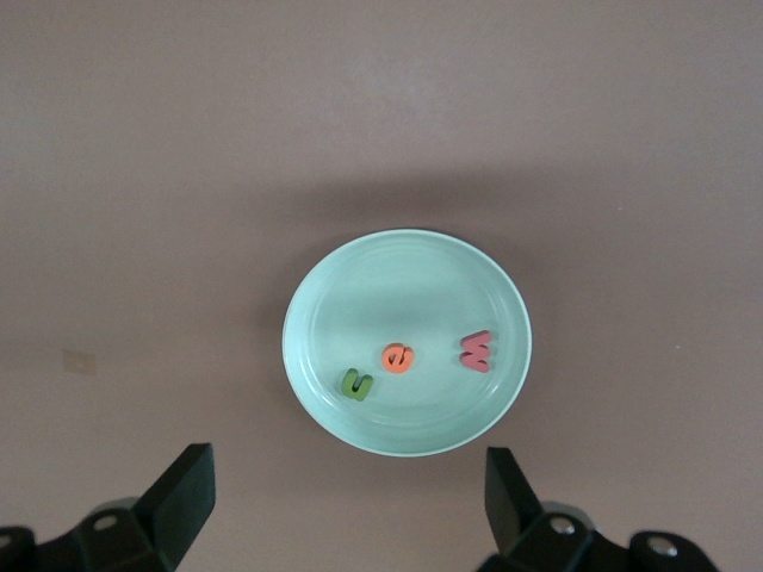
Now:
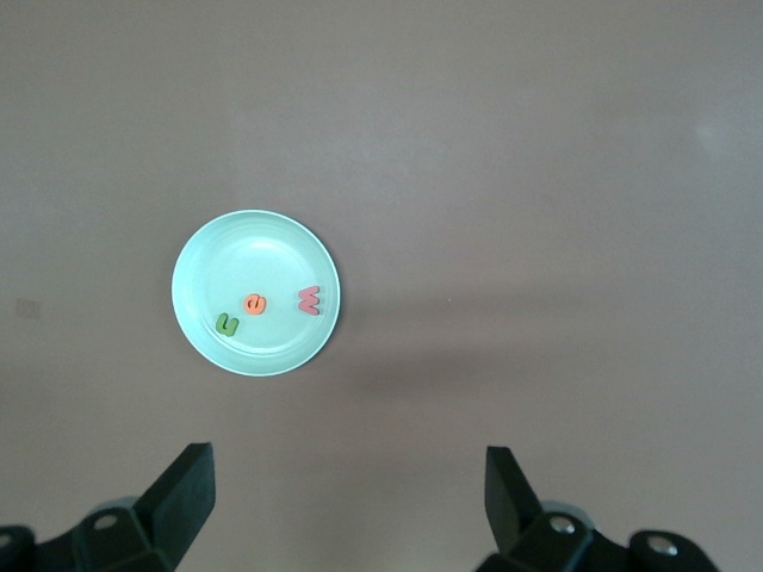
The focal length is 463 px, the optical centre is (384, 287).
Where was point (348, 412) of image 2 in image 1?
hidden
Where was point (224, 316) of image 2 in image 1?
[353, 373]
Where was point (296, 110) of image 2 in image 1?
[468, 60]
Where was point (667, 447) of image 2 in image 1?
out of view
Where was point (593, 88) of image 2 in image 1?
out of view
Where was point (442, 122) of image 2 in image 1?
[710, 73]
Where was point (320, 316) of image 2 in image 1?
[491, 374]
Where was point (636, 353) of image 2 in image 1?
out of view
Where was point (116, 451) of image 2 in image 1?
[211, 530]
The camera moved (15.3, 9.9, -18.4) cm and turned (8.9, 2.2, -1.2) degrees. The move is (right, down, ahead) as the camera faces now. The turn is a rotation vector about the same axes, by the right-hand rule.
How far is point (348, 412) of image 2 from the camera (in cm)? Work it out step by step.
Same point in image 1: hidden, so can't triangulate
Depth ≈ 58.7 cm
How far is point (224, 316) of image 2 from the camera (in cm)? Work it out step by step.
Same point in image 1: (353, 373)
Lens distortion: small
With the camera's turn undone = (353, 373) rotated by (-8.9, -2.2, 1.2) degrees = (331, 450)
Parallax in y = 450 − 316 = 134 px
Pixels from centre = 450 − 287 = 163 px
Depth = (focal length × move down − pixels from centre × move ahead) ÷ parallax = (463 × 9.9 − 163 × (-18.4)) ÷ 134 = (4583.7 − (-2999.2)) ÷ 134 = 7582.9 ÷ 134 = 56.6 cm
